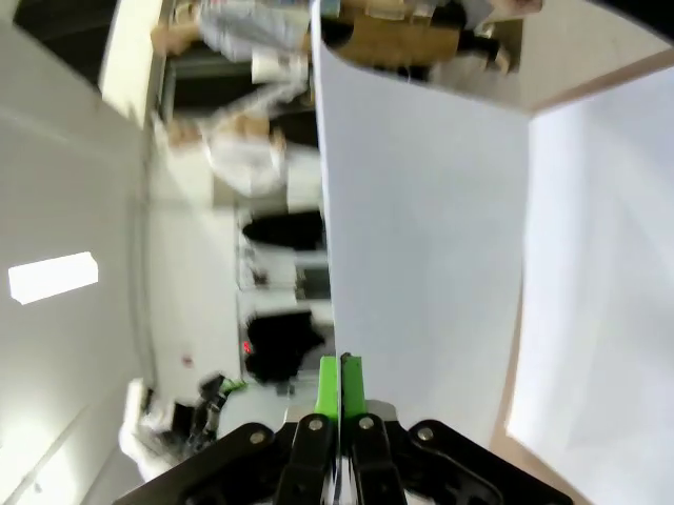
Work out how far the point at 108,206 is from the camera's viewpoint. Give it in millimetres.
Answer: 3250 millimetres
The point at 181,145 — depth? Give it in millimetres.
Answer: 1998 millimetres
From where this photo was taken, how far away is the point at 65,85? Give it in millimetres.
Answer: 2136 millimetres
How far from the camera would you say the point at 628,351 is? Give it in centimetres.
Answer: 18.9 centimetres
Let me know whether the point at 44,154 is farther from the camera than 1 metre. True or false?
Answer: True
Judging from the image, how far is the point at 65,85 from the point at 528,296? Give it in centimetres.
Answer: 321.5 centimetres
